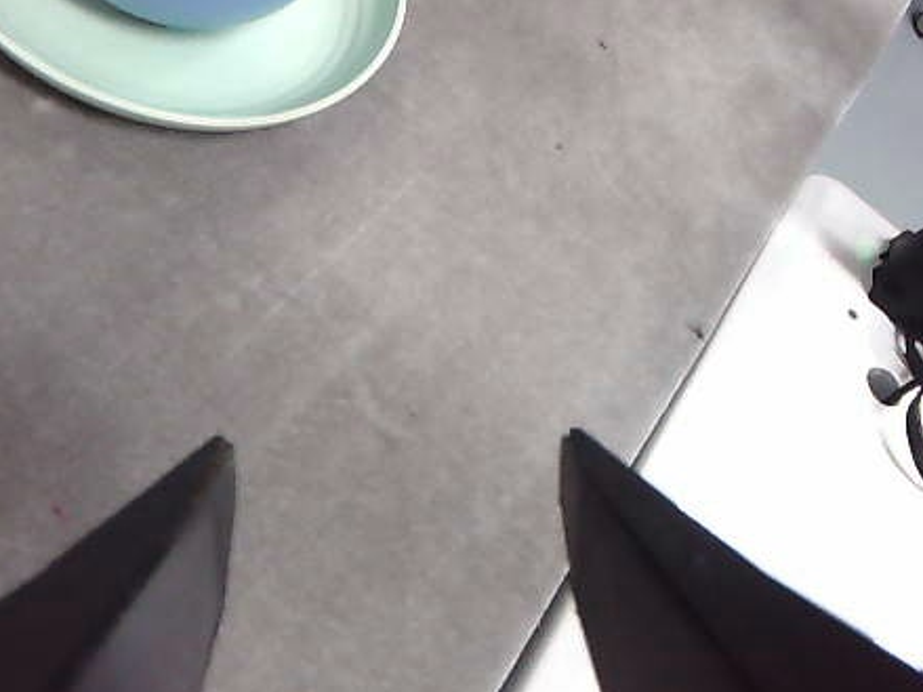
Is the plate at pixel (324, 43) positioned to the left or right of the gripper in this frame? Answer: The answer is left.
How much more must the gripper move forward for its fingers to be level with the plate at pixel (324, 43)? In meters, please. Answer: Roughly 0.32 m.
